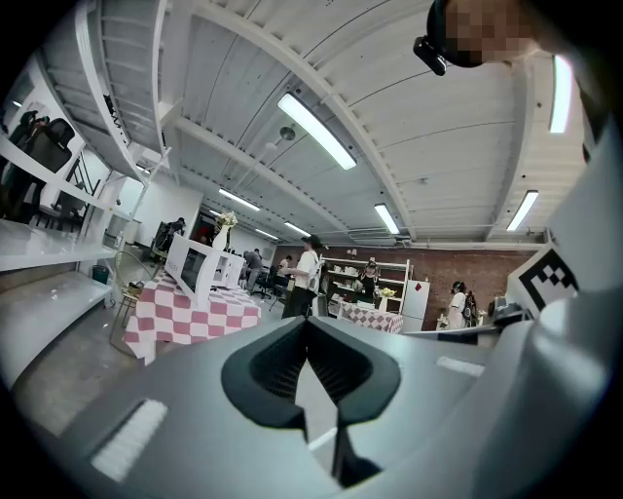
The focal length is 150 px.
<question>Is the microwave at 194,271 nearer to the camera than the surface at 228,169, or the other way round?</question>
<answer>The microwave at 194,271.</answer>
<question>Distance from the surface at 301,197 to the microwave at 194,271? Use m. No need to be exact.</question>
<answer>3.13 m.</answer>
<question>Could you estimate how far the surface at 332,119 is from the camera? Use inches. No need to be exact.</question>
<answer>60 in.</answer>
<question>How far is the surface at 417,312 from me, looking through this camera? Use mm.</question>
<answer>2772 mm.</answer>
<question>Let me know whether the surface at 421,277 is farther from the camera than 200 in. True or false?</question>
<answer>False.</answer>
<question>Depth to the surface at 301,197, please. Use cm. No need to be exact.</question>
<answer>338 cm.</answer>
